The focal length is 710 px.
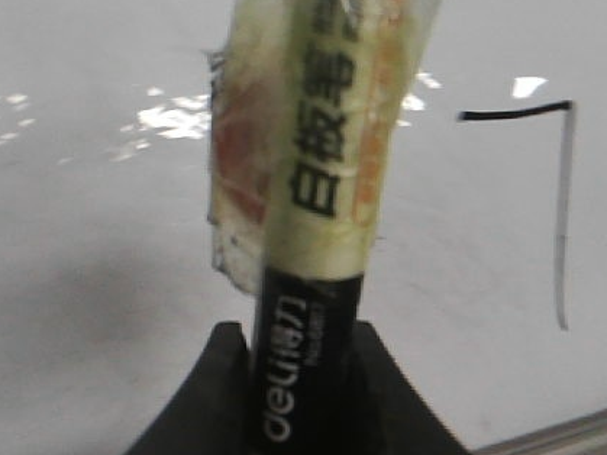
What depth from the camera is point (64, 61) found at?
0.569ft

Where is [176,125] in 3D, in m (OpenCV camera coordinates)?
(-0.034, -0.027, 0.189)

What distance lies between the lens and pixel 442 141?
22.6cm

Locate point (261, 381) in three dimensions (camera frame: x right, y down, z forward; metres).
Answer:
(-0.005, 0.020, 0.094)

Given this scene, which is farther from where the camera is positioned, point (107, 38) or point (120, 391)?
point (120, 391)

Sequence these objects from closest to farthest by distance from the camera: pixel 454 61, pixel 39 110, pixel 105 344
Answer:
pixel 39 110, pixel 105 344, pixel 454 61

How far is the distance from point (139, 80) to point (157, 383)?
0.084m

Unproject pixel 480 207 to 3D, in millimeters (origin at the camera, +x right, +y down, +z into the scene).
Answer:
(59, -7, 238)

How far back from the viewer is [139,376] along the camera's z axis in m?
0.201

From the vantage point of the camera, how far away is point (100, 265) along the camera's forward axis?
189mm

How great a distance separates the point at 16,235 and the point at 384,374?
0.117m

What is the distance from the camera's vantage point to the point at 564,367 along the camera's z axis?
10.59 inches

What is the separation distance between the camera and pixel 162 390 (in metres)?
0.205

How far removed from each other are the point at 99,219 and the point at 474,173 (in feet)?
0.394

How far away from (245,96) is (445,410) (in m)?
0.188

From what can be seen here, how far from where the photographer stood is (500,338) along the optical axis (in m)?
0.253

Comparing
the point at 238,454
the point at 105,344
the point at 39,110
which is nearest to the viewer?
the point at 238,454

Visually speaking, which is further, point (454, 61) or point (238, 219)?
point (454, 61)

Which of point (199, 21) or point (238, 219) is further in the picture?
point (199, 21)

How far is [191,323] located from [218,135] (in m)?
0.119

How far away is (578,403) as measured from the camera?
10.86 inches

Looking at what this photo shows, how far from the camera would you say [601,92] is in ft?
0.818
